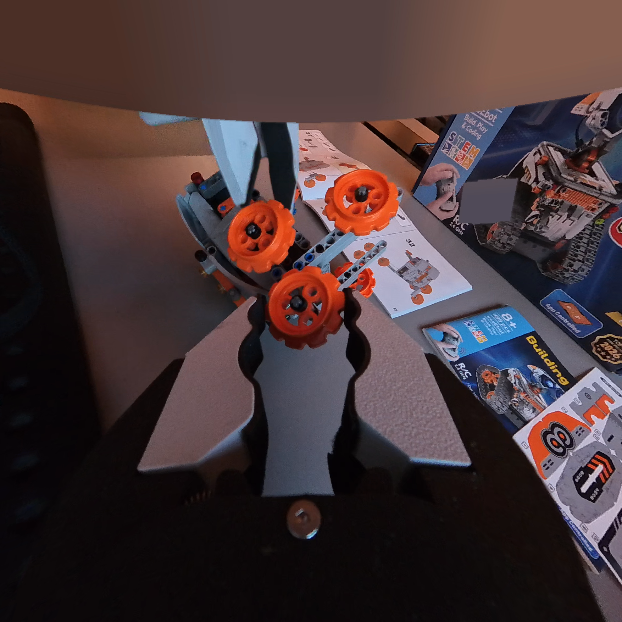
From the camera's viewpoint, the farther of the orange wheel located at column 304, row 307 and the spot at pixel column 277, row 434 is the spot at pixel column 277, row 434.
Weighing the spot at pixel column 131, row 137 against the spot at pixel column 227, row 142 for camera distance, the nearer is the spot at pixel column 227, row 142.
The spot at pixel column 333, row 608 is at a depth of 0.04 meters.
